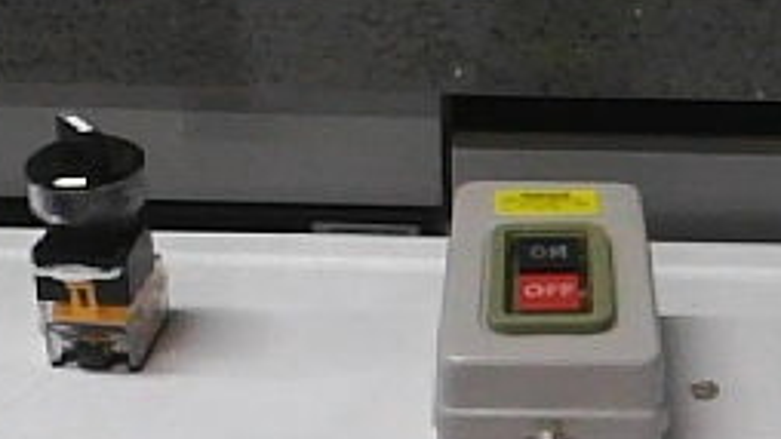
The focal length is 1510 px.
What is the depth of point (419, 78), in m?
0.503
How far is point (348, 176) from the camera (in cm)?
53.8
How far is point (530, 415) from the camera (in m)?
0.383
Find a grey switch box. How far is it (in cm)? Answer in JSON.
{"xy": [551, 348], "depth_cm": 38.3}
